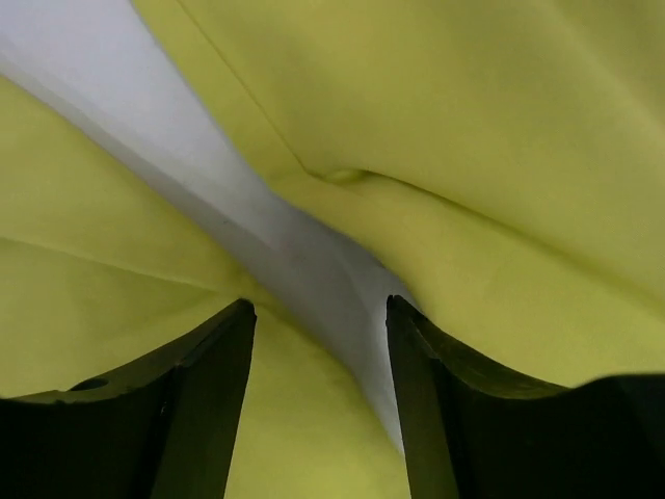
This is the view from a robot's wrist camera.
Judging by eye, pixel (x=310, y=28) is 12.4 centimetres from the camera.
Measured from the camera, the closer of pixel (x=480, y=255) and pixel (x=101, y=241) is pixel (x=480, y=255).
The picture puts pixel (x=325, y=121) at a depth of 13.0 centimetres.
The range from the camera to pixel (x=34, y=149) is 16.4 centimetres.
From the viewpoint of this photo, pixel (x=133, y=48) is 16.2 centimetres away.
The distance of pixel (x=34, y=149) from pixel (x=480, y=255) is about 17.7 centimetres.
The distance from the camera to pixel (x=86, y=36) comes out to 16.4 centimetres.
